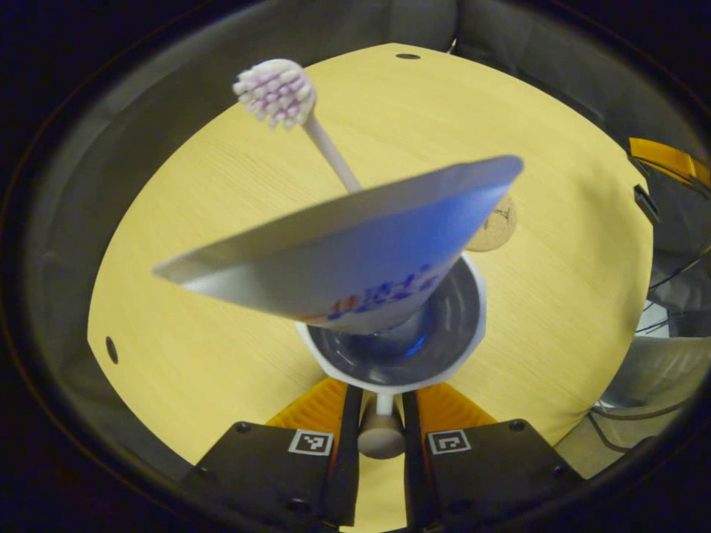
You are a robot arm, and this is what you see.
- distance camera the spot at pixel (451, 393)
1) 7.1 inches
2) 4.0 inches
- 2
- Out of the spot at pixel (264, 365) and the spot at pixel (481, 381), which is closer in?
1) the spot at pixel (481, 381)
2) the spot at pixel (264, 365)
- 1
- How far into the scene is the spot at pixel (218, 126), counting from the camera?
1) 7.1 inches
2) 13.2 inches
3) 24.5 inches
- 2
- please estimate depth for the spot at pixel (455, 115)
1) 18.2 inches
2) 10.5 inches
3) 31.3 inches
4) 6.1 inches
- 2
